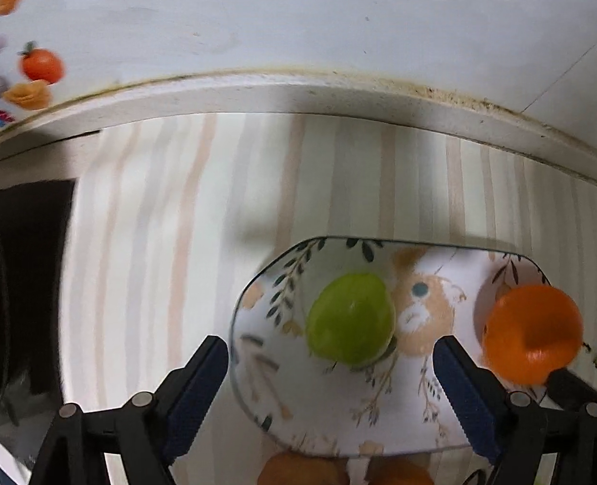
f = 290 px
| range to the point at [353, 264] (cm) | 21.1 |
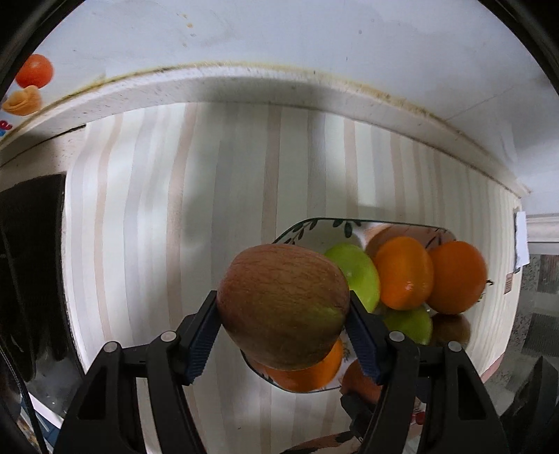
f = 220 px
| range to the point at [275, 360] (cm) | 8.6 |
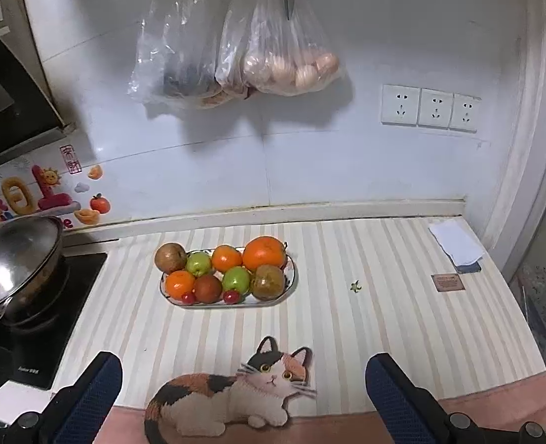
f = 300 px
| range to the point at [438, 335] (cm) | 47.0 |
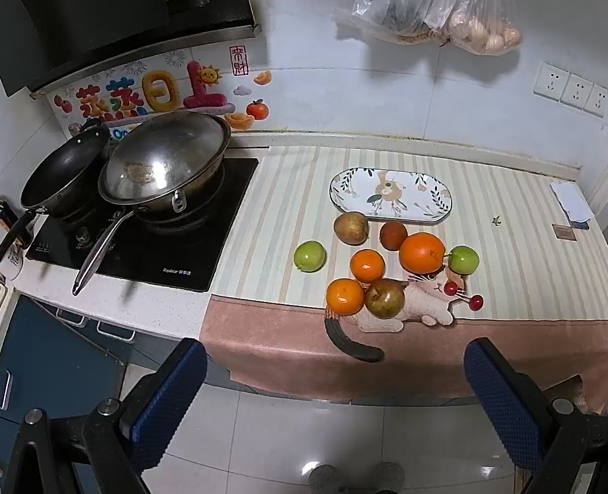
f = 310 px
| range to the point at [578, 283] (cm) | 49.6 |
